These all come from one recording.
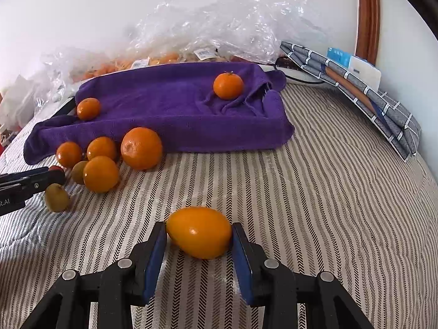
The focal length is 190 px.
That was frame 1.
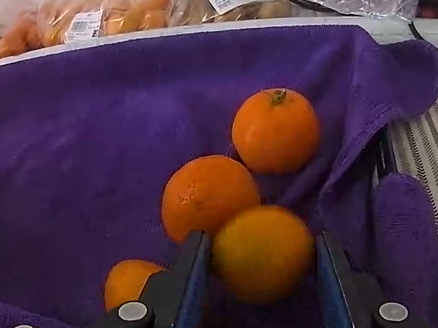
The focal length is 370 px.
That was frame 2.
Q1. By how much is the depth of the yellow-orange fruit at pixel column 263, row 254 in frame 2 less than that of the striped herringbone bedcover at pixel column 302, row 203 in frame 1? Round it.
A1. 0.03 m

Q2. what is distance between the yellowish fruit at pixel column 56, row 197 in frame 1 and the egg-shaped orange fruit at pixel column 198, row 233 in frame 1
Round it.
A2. 0.14 m

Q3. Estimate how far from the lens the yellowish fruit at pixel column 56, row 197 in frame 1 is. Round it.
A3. 0.14 m

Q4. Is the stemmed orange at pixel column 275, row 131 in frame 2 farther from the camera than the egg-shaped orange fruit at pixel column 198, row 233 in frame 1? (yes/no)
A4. yes

